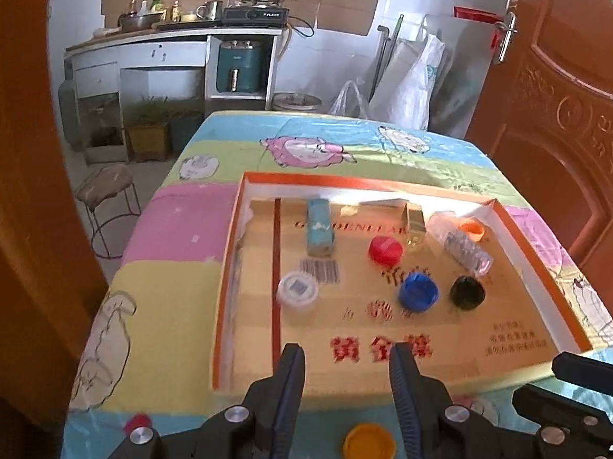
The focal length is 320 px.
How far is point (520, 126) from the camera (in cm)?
76.8
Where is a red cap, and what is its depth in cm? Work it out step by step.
Location: (386, 250)
Opposite edges: (369, 245), (402, 256)
Size in the image = √((402 − 369)² + (256 − 245)²) = 35 px
Physical size ≈ 3.0 cm
Depth = focal length × physical size / size in the image = 320 × 3.0 / 35 = 27.4 cm
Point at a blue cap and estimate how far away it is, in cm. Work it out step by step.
Location: (419, 292)
Opposite edges: (404, 280), (431, 307)
Size in the image = √((431 − 404)² + (307 − 280)²) = 38 px
Physical size ≈ 3.0 cm
Depth = focal length × physical size / size in the image = 320 × 3.0 / 38 = 25.3 cm
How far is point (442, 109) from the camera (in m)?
1.487
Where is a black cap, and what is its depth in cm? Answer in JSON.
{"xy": [467, 292], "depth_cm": 26.3}
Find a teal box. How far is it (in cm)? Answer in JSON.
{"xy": [319, 226], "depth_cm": 28.5}
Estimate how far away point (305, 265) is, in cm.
26.2
